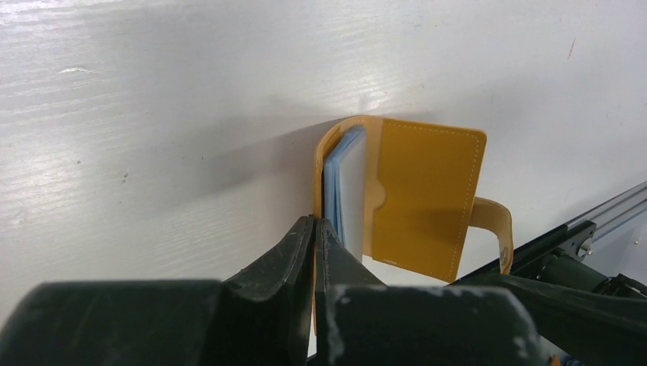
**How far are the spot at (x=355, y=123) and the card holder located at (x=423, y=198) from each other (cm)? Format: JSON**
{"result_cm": 6.4}

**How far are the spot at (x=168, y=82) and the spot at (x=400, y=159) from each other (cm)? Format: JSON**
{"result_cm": 13.4}

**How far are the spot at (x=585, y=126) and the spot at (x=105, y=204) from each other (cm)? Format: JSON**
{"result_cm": 42.3}

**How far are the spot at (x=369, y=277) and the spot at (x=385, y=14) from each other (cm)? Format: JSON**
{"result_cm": 16.3}

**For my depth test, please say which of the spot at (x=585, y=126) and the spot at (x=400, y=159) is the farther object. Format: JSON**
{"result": "spot at (x=585, y=126)"}

